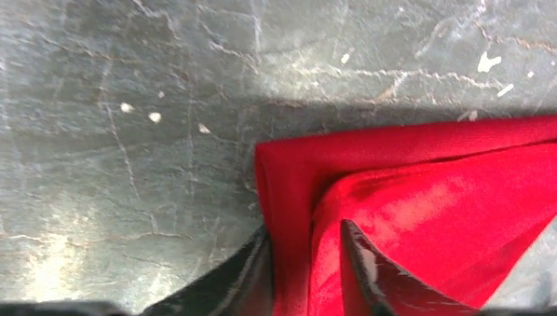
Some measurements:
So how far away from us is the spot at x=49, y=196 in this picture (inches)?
Approximately 4in.
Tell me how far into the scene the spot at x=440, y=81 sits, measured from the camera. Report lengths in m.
Approximately 0.14m.
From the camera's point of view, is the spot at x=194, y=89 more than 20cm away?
No.
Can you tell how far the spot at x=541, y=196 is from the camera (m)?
Approximately 0.21m.
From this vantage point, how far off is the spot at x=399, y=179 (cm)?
Approximately 15cm.
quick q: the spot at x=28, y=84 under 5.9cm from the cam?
No.
